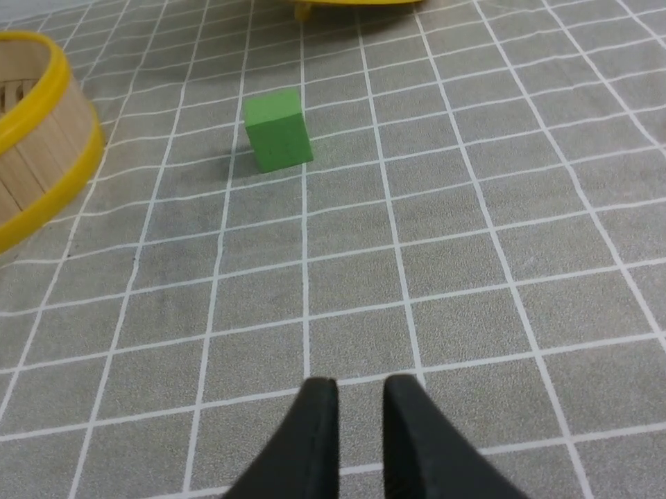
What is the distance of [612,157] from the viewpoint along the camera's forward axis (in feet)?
1.140

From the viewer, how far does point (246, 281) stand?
0.334 m

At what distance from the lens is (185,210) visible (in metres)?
0.396

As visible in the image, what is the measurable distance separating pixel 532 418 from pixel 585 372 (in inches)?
1.21

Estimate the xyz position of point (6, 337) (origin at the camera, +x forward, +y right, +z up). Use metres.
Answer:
(0.341, -0.177, -0.048)

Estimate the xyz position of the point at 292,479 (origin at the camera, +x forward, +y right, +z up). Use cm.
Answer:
(8.0, -0.5, -2.9)

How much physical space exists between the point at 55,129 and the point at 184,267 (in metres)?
0.143

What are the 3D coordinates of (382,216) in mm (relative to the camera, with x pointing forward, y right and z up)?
(351, 28, 18)

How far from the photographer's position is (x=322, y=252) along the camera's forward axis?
33.9 centimetres

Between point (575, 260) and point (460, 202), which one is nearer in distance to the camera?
point (575, 260)

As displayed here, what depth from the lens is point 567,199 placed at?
329mm

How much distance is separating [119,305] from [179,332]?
0.152 feet

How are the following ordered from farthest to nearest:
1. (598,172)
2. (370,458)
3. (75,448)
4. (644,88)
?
(644,88)
(598,172)
(75,448)
(370,458)

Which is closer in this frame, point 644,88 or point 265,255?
point 265,255

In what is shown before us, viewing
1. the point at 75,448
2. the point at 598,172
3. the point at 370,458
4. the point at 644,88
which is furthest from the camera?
the point at 644,88

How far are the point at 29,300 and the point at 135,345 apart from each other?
0.088 metres

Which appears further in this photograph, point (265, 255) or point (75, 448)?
point (265, 255)

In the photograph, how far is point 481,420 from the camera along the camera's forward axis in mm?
246

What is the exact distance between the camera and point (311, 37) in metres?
0.550

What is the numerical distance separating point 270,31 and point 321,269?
0.332 metres

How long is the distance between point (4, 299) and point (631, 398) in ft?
1.084

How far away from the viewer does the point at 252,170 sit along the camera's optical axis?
413 millimetres

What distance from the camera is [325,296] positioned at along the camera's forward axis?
0.314 meters
